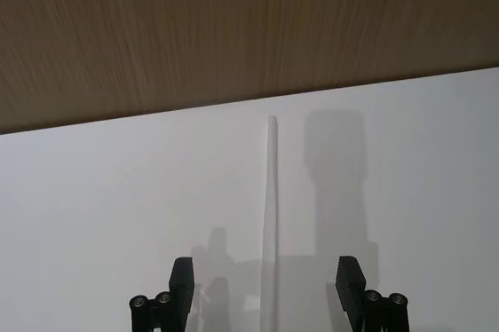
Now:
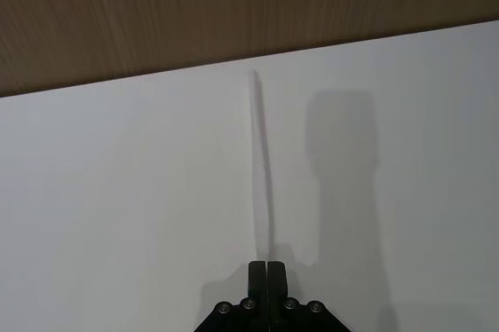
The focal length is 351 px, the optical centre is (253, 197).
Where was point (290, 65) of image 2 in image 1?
[301, 106]
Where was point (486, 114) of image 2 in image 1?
[486, 161]
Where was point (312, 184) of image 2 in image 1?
[322, 226]
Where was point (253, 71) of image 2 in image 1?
[266, 111]
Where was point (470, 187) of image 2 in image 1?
[471, 234]
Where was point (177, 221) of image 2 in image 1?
[193, 260]
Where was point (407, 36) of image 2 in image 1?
[412, 80]
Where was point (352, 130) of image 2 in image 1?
[359, 174]
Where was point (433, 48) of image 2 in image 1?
[436, 92]
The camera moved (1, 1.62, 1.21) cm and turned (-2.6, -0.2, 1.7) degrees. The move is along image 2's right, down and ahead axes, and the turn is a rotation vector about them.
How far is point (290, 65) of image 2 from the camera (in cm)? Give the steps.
In image 1: (301, 106)
Lens distortion: small
Corrected for the turn = (301, 106) rotated by (2.6, 0.2, -1.7) degrees = (300, 87)
Parallax in y = 87 − 65 = 22 px
Pixels from centre = 87 − 197 = -110 px
Depth = (focal length × move down − pixels from centre × move ahead) / parallax = (351 × 1.62 − (-110) × 1.21) / 22 = (568.62 − (-133.1)) / 22 = 701.72 / 22 = 31.9 cm
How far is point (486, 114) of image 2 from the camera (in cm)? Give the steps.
In image 1: (486, 161)
Lens distortion: small
Corrected for the turn = (486, 161) rotated by (2.6, 0.2, -1.7) degrees = (488, 138)
Parallax in y = 138 − 114 = 24 px
Pixels from centre = 138 − 197 = -59 px
Depth = (focal length × move down − pixels from centre × move ahead) / parallax = (351 × 1.62 − (-59) × 1.21) / 24 = (568.62 − (-71.39)) / 24 = 640.01 / 24 = 26.7 cm
